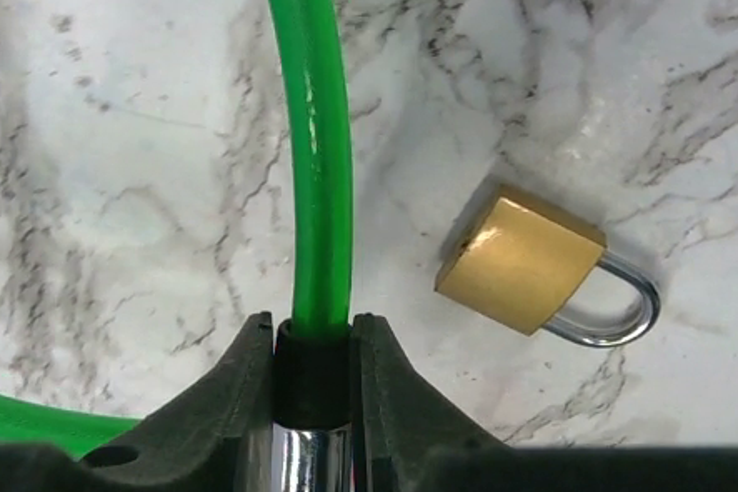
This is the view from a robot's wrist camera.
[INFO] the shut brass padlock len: 6.0 centimeters
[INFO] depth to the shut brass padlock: 17.0 centimeters
